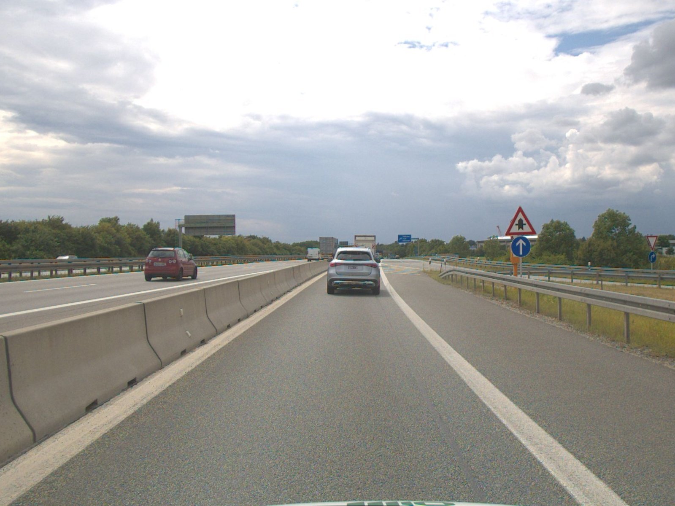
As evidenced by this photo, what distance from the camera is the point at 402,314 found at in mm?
16634

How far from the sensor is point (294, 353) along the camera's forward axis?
33.1 ft

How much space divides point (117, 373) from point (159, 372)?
1169mm

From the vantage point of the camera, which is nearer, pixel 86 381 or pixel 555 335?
pixel 86 381

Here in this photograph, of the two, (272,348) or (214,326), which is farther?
(214,326)

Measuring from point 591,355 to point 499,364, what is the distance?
1728 millimetres

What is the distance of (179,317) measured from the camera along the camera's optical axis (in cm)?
1050

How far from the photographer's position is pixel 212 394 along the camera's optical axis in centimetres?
730

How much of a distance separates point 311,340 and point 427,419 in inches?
220

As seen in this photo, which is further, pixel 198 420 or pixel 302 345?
pixel 302 345

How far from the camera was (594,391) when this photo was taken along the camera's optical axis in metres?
7.44

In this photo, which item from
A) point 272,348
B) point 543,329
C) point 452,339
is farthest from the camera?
point 543,329

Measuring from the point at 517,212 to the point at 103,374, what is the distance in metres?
19.9

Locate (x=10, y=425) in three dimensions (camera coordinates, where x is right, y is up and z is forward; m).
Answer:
(-2.45, -1.23, 5.23)

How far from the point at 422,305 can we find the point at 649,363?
10.0 metres

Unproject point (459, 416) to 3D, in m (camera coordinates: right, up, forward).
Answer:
(1.14, -1.46, 6.33)

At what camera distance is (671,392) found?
7400 mm

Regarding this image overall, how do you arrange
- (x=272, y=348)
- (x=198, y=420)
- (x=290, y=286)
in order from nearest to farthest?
(x=198, y=420) < (x=272, y=348) < (x=290, y=286)

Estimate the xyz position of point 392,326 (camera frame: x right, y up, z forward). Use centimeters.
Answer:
(114, -145, 1406)

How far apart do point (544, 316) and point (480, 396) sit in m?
9.88

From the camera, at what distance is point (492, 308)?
18187 millimetres

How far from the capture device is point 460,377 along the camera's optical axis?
327 inches

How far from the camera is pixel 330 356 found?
32.5 feet
